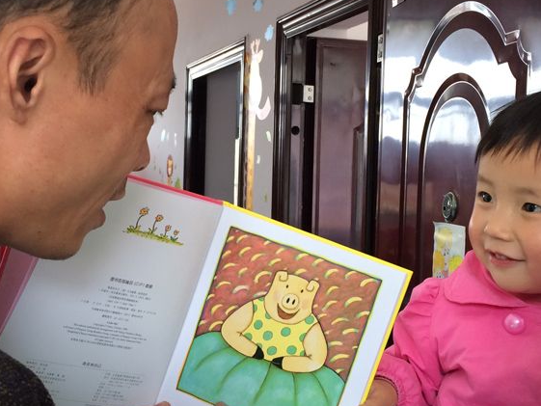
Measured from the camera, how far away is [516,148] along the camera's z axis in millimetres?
1097

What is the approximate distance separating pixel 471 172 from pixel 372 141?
0.63 meters

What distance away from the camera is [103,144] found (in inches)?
26.5

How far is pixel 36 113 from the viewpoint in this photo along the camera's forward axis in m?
0.61

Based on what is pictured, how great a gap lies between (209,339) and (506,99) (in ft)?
2.96

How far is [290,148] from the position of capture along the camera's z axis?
10.6ft

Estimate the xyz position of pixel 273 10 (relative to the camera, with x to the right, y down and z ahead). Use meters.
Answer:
(0.01, -0.89, 3.37)

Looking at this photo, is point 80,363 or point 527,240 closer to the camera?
point 80,363

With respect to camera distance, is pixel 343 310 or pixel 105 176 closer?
pixel 105 176

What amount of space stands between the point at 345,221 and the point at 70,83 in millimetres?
2761

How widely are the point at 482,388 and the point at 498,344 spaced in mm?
70

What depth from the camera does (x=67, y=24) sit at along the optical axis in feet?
1.97

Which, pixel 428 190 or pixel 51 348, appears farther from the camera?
pixel 428 190

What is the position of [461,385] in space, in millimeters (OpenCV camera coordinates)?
(299, 286, 1151)

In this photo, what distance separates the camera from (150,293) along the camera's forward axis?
2.91 feet

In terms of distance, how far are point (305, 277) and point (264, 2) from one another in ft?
9.07

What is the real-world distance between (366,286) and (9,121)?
1.62 feet

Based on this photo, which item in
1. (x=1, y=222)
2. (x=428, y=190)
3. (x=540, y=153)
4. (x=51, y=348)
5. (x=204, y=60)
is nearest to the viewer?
(x=1, y=222)

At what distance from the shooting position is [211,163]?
4804 millimetres

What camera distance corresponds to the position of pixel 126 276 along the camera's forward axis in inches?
34.6

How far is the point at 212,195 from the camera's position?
486 cm

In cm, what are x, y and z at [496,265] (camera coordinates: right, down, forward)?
(34, 10, 113)

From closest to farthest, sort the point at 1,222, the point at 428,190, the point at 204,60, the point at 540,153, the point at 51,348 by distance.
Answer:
the point at 1,222, the point at 51,348, the point at 540,153, the point at 428,190, the point at 204,60
